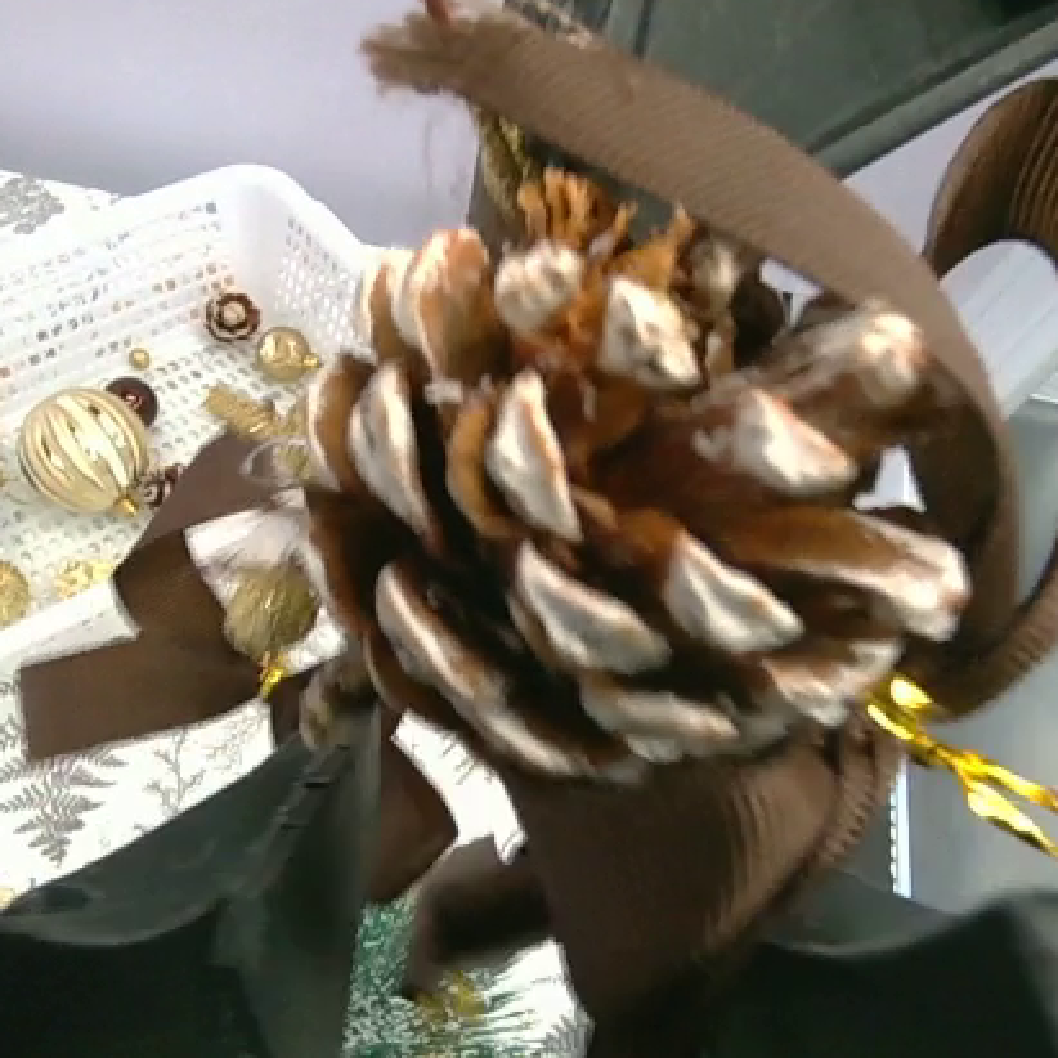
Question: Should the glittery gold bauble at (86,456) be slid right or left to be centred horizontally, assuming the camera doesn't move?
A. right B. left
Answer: A. right

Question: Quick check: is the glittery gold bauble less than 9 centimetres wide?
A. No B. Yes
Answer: B. Yes

